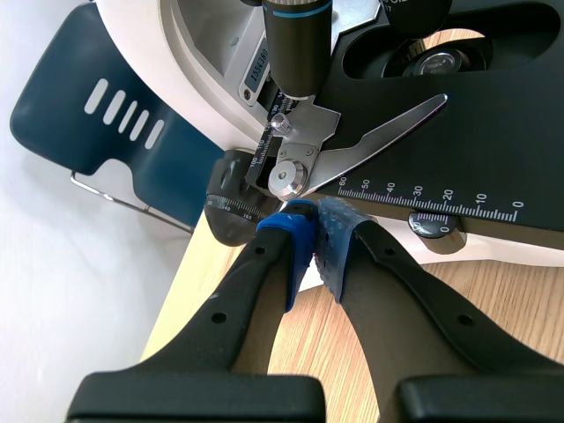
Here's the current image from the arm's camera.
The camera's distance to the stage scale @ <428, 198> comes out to 116 mm.
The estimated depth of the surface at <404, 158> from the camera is 126 mm.
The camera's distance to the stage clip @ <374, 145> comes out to 133 mm.
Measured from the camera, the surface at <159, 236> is 1193 mm away.
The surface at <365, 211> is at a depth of 136 mm.
